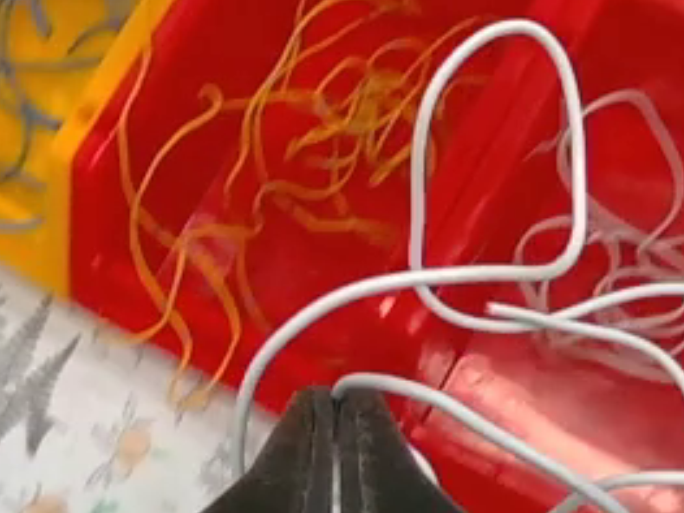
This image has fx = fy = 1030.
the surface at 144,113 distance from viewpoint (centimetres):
35.1
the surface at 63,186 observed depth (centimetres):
34.5
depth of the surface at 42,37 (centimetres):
44.2
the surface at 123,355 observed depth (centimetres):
39.9
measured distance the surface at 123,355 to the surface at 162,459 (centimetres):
4.5
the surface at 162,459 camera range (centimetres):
38.3
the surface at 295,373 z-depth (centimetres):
33.6
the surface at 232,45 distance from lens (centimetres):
38.5
